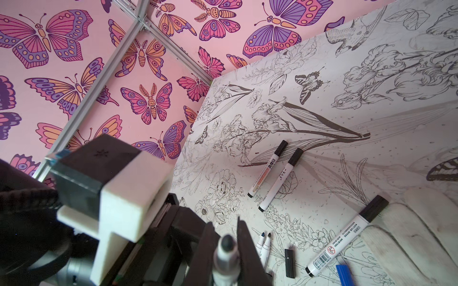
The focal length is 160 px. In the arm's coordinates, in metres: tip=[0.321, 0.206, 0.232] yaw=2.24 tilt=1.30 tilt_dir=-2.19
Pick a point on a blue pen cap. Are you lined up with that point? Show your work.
Blue pen cap: pixel (342, 268)
Spot straight below the gripper: (226, 231)
Error right in the image ≈ 0.001 m
Error up in the image ≈ -0.003 m
Image right, in the arm's axes = (cos(yaw), sin(yaw)) = (cos(2.24), sin(2.24)) = (-0.620, 0.784)
Image up, in the arm's axes = (-sin(yaw), cos(yaw)) = (-0.784, -0.620)
Move = error right × image right + error up × image up = 0.001 × (-0.620, 0.784) + (-0.003) × (-0.784, -0.620) = (0.002, 0.003) m
New position = tip + move = (0.321, 0.206) + (0.002, 0.003) = (0.323, 0.209) m
Length of the move = √(0.002² + 0.003²) = 0.004 m
Lined up (within 0.02 m)? 0.004 < 0.02, so yes
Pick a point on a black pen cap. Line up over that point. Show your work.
Black pen cap: pixel (379, 203)
Spot straight below the gripper: (226, 231)
Error right in the image ≈ 0.070 m
Error up in the image ≈ 0.056 m
Image right, in the arm's axes = (cos(yaw), sin(yaw)) = (cos(2.24), sin(2.24)) = (-0.620, 0.784)
Image up, in the arm's axes = (-sin(yaw), cos(yaw)) = (-0.784, -0.620)
Move = error right × image right + error up × image up = 0.070 × (-0.620, 0.784) + 0.056 × (-0.784, -0.620) = (-0.087, 0.020) m
New position = tip + move = (0.321, 0.206) + (-0.087, 0.020) = (0.234, 0.226) m
Length of the move = √((-0.087)² + 0.020²) = 0.089 m
Lined up before moving (within 0.02 m)? 0.089 ≥ 0.02, so no
